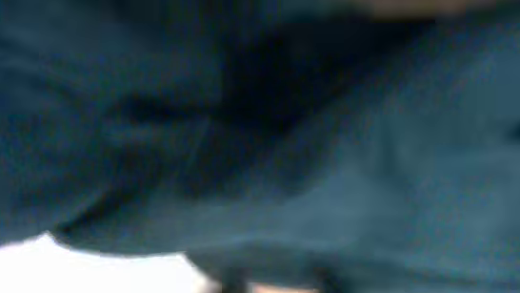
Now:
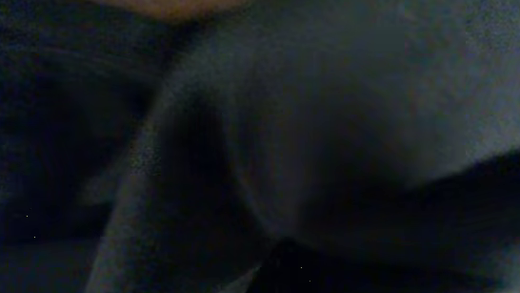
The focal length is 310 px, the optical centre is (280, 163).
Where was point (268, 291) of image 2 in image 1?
on the gripper
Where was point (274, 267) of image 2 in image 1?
on the gripper
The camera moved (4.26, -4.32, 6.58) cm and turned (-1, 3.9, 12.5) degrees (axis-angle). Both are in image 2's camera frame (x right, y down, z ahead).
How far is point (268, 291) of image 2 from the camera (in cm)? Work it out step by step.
Match in image 1: it moves with the camera, so can't triangulate
Depth by eye ~ 7.1 cm
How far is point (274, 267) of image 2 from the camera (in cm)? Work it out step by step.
Match in image 1: it moves with the camera, so can't triangulate
Depth by eye ~ 8.7 cm
